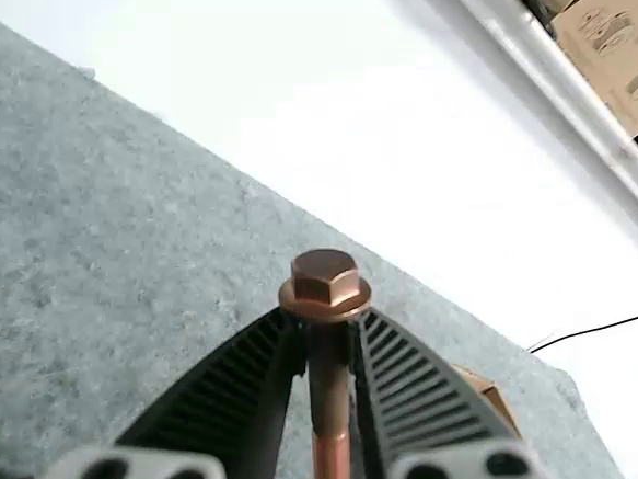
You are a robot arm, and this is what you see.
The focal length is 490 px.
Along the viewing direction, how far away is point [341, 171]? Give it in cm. 48.3 centimetres.
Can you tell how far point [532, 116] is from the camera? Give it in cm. 47.0 centimetres.
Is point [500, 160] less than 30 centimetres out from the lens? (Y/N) N.
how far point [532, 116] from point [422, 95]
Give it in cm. 11.4 centimetres.
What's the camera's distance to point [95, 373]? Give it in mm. 225 millimetres.
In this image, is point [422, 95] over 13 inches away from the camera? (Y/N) Y.
